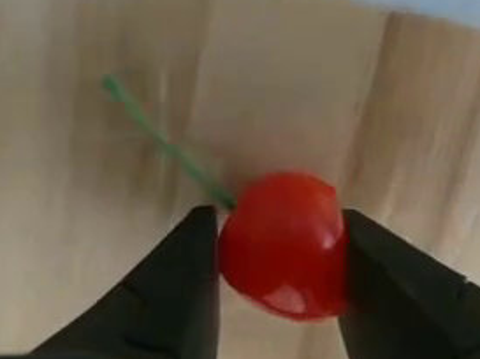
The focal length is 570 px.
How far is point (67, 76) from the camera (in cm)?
10.3
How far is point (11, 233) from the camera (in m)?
0.11
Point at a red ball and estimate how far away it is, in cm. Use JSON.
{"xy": [282, 241], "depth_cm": 9.2}
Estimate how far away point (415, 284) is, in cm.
7.4
